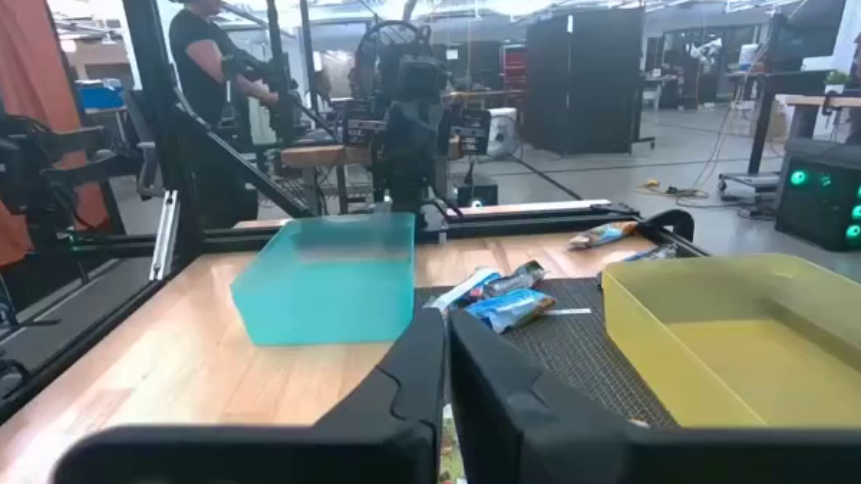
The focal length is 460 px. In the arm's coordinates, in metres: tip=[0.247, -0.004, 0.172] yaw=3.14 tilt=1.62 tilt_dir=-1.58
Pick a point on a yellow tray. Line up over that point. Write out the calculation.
Yellow tray: pixel (736, 329)
Spot straight below the gripper: below the image
Offset right in the image ≈ 0.295 m
Offset up in the image ≈ 0.294 m
Image right, in the arm's axes = (cos(yaw), sin(yaw)) = (cos(3.14), sin(3.14)) = (-1.000, 0.002)
Image up, in the arm's axes = (-sin(yaw), cos(yaw)) = (-0.002, -1.000)
Move = offset right * image right + offset up * image up = 0.295 * (-1.000, 0.002) + 0.294 * (-0.002, -1.000) = (-0.296, -0.293) m
Target = tip + move = (0.247, -0.004) + (-0.296, -0.293) = (-0.049, -0.297) m
Distance to move = sqrt((-0.296)^2 + (-0.293)^2) = 0.416 m
Lined up to begin with (within 0.02 m)? 0.416 >= 0.02, so no
